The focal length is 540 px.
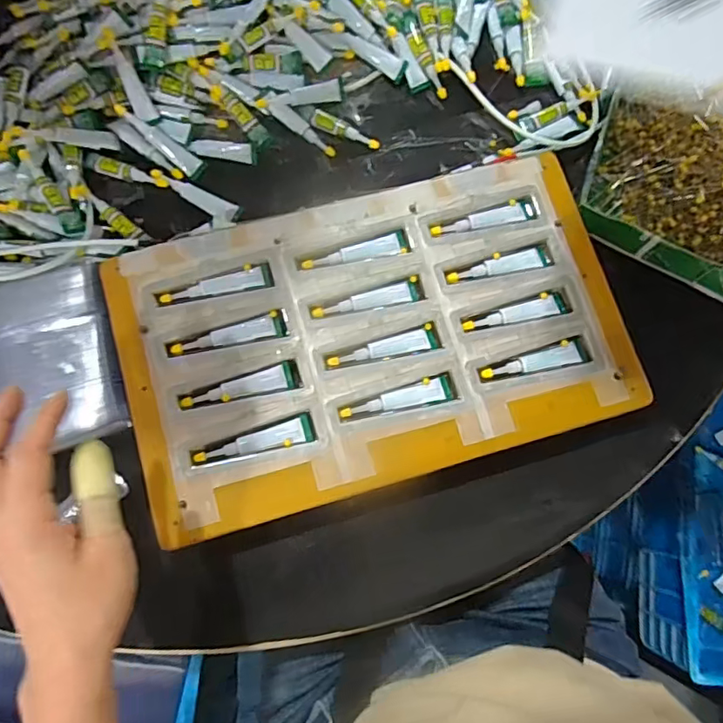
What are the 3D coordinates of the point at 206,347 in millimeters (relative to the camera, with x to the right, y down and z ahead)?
(-118, -10, 413)

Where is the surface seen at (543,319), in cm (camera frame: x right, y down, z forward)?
(14.5, -3.3, 43.0)

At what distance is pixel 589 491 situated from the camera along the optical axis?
0.44m

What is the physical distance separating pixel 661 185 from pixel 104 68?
49.6 centimetres

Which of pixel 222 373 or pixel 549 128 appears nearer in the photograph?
pixel 222 373

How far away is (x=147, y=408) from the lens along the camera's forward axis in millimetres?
396

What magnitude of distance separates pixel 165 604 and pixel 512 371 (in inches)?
12.59

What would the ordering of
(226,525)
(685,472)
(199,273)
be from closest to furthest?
(226,525), (199,273), (685,472)

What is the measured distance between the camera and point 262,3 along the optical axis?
48.5cm

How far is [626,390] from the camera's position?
416 mm

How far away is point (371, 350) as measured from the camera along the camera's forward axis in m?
0.42

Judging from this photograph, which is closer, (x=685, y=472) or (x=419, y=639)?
(x=419, y=639)

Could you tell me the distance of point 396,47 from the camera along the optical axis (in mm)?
500

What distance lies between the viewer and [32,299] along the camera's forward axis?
428mm

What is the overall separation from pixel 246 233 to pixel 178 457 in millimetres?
181

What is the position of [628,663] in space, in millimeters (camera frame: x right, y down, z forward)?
(237, 268, 470)

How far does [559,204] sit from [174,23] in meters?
0.36

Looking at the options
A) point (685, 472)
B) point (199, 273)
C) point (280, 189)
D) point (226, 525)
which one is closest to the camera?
point (226, 525)

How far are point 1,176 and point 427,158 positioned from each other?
14.16 inches

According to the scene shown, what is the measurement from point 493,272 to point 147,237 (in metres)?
0.29

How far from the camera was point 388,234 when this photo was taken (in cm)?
44.0

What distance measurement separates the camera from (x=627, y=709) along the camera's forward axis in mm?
283

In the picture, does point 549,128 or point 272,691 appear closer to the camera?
point 272,691
